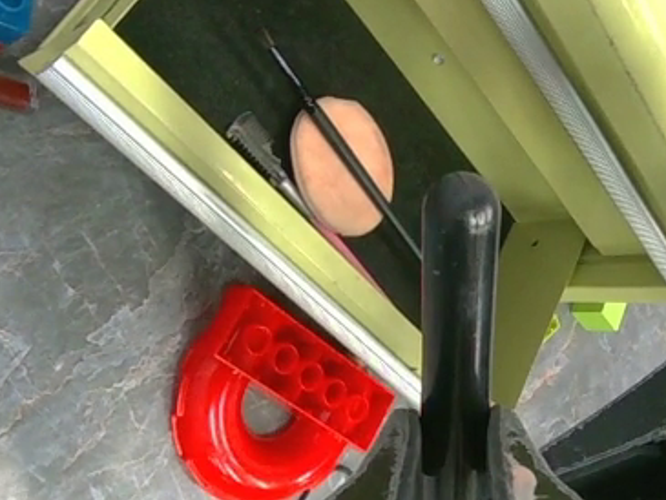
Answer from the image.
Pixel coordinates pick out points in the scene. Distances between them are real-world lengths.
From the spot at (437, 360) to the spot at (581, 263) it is 0.297 metres.
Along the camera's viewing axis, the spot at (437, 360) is 0.124 metres out.
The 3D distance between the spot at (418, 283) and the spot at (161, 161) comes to 0.173 metres.
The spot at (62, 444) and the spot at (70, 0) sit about 0.162 metres from each other.
